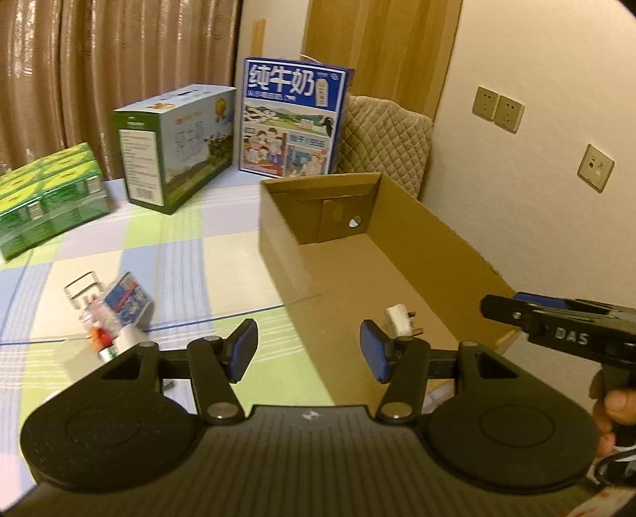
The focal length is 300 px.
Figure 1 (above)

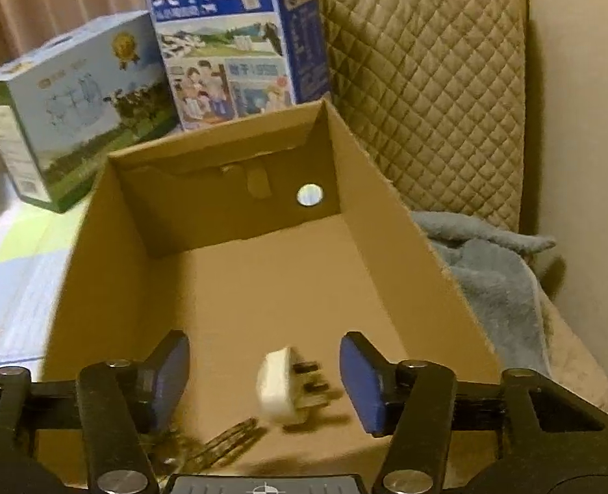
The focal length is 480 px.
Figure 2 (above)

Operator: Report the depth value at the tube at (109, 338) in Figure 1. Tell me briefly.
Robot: The tube at (109, 338) in Figure 1 sits about 28.6 cm away.
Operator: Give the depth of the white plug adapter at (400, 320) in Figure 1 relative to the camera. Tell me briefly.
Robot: About 37.1 cm.
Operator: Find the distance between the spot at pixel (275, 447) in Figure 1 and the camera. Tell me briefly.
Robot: It's roughly 4.9 cm from the lens.
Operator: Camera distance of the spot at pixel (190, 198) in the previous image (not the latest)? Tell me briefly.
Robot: Depth: 58.3 cm.
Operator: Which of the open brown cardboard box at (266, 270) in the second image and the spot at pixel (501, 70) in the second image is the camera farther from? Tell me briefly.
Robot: The spot at pixel (501, 70) in the second image is further.
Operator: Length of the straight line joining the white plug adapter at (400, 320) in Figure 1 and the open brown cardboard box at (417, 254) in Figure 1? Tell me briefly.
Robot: The distance is about 12.2 cm.
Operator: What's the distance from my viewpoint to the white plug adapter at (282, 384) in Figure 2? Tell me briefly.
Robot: Looks like 29.9 cm.
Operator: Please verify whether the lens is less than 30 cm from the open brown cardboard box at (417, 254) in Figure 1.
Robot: No.
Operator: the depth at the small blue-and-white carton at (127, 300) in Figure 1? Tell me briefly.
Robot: It's roughly 30.9 cm from the lens.
